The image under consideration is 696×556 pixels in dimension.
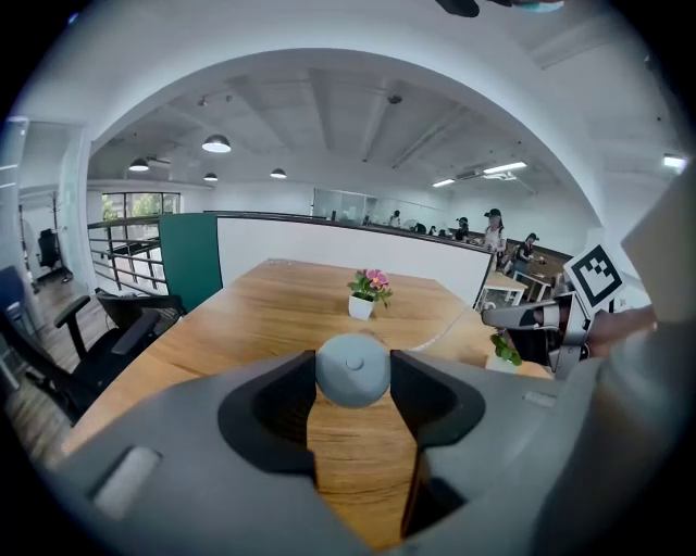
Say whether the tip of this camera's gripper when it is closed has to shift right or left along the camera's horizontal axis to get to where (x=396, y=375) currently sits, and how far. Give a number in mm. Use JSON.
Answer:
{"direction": "right", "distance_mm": 20}

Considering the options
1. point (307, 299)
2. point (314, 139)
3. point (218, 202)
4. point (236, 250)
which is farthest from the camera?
point (218, 202)

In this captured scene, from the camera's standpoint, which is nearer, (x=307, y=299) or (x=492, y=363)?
(x=492, y=363)

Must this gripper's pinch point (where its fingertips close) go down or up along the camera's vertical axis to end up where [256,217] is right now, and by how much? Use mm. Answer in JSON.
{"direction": "up", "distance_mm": 354}

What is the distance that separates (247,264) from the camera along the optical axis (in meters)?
0.86

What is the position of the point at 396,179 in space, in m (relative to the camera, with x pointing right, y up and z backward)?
(1.655, 3.461, -5.426)

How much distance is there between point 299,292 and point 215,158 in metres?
7.51

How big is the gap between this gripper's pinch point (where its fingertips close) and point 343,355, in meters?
0.02

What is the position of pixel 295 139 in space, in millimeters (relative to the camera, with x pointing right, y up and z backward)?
(-1749, 4210, -4130)

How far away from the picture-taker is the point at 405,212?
5.87 meters

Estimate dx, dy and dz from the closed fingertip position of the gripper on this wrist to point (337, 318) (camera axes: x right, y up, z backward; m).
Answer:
(-0.045, -0.070, -0.328)

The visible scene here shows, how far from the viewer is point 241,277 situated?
0.56 metres

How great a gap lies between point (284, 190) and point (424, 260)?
19.434 feet

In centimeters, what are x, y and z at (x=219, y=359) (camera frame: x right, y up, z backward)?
(-24.2, -15.9, -23.2)

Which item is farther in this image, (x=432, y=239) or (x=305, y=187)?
(x=305, y=187)

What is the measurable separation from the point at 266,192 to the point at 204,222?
554.6 centimetres

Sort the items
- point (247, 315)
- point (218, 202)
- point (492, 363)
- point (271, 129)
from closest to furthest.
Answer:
point (492, 363)
point (247, 315)
point (271, 129)
point (218, 202)

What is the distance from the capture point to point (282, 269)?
0.71 metres

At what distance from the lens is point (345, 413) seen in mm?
201

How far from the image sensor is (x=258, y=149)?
169.23 inches

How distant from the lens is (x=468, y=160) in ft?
11.83

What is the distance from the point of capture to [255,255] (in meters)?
0.85

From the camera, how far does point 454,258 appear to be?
3.035 ft

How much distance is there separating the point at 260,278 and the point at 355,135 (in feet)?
17.17

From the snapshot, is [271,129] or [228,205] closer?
[271,129]

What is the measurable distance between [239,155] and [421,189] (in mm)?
6852

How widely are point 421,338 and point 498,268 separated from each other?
2482 mm
